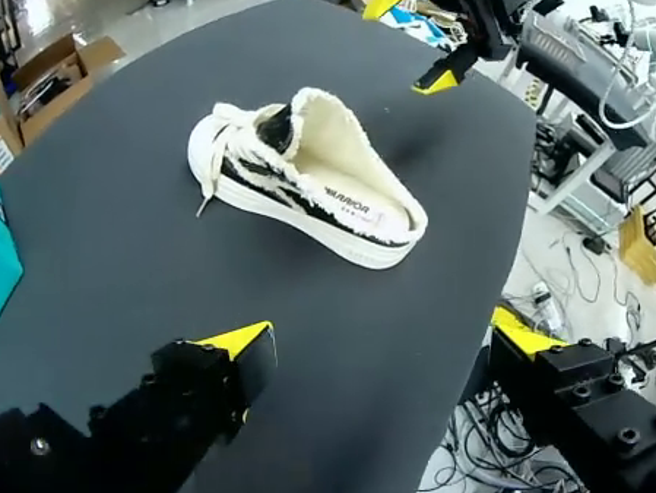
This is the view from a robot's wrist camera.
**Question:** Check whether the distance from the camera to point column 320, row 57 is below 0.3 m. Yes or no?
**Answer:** no

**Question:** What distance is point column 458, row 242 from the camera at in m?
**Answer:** 0.326 m

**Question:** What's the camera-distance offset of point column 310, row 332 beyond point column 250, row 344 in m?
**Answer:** 0.168 m

